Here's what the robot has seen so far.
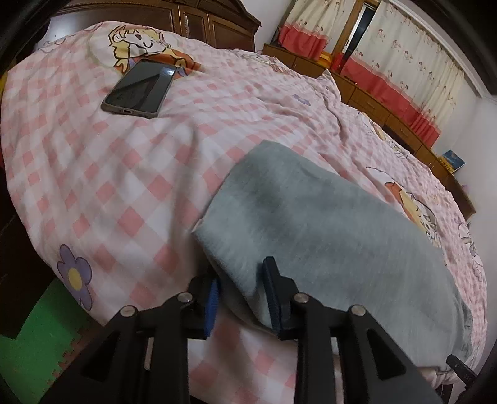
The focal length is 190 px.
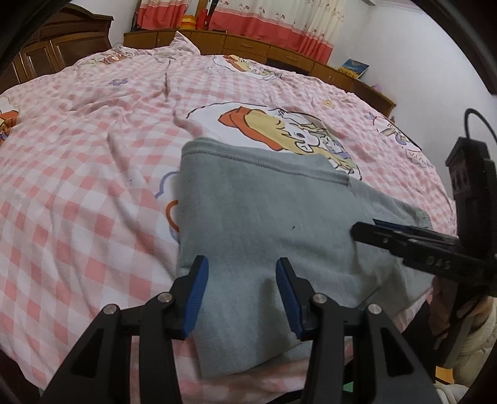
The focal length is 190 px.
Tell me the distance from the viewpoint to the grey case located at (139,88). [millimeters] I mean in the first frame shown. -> 189 millimeters
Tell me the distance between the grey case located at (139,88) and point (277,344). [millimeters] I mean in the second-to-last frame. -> 315 millimeters
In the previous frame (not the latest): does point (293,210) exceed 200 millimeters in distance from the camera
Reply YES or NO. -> NO
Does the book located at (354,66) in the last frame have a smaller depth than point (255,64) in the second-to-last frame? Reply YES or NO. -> NO
